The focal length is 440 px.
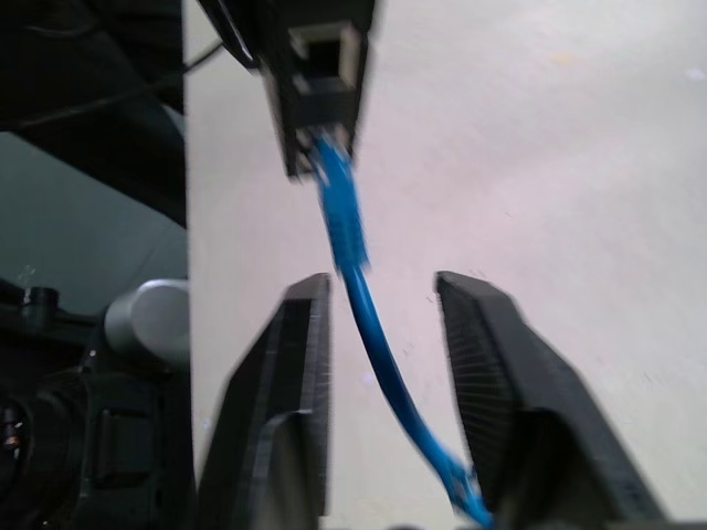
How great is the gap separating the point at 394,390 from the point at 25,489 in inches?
12.66

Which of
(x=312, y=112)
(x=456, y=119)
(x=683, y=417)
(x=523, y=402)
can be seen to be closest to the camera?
(x=523, y=402)

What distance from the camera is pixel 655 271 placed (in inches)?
7.14

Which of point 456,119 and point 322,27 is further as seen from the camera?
point 456,119

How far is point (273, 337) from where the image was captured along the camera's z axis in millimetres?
74

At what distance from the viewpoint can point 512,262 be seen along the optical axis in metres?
0.203

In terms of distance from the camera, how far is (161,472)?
371mm

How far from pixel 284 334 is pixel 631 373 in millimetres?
158

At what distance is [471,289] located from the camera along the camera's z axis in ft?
0.278

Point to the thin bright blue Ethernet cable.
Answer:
(351, 260)

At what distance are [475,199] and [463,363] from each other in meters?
0.158

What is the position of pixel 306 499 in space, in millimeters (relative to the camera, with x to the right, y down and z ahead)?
(-6, 37, 68)

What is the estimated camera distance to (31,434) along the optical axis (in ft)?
0.955

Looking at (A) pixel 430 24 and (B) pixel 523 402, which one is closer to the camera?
(B) pixel 523 402

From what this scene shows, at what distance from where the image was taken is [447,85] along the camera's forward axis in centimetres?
25.8

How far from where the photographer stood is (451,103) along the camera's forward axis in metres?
0.252

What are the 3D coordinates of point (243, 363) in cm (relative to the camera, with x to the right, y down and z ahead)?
(-1.7, 1.6, 7.1)

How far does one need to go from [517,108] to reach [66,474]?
38.0 cm
